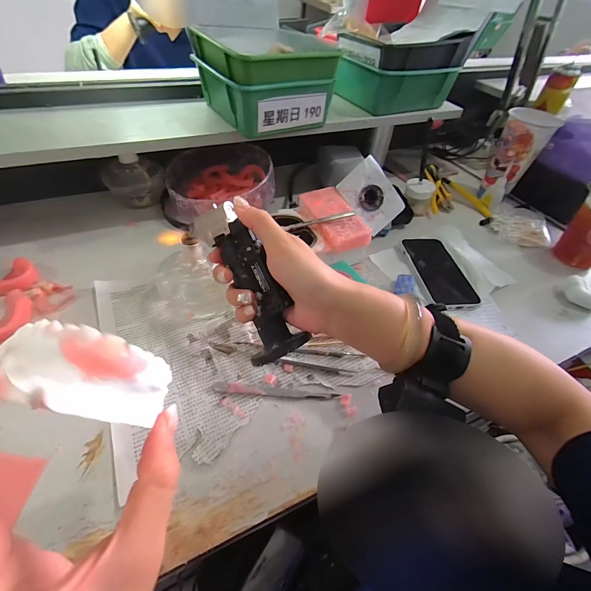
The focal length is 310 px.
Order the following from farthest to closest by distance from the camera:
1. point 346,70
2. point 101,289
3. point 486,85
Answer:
point 486,85, point 346,70, point 101,289

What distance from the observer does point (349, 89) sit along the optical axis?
56.8 centimetres

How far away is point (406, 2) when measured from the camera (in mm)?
620

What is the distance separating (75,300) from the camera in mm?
393

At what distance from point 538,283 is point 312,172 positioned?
46.3 centimetres

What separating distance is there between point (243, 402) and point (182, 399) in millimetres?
62

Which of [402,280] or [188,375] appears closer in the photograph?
[188,375]

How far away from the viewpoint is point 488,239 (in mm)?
584

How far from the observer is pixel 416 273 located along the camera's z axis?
1.531 feet

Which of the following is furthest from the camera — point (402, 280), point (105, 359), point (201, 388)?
point (402, 280)

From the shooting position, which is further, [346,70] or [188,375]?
[346,70]

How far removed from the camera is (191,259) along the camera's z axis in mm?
350

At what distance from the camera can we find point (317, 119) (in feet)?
1.542

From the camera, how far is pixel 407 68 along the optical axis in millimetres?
494

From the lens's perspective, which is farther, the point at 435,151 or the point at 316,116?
the point at 435,151

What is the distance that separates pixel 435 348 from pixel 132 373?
9.06 inches

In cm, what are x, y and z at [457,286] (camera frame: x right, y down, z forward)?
(24.6, -1.4, 47.3)

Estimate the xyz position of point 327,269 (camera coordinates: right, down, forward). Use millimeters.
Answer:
(26, -21, 252)

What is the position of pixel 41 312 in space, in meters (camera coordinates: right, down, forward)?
(-0.307, 0.020, 0.375)

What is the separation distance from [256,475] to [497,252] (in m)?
0.553

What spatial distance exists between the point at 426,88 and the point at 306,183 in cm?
26.5

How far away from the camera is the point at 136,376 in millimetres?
131

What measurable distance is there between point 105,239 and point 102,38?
71.4 cm
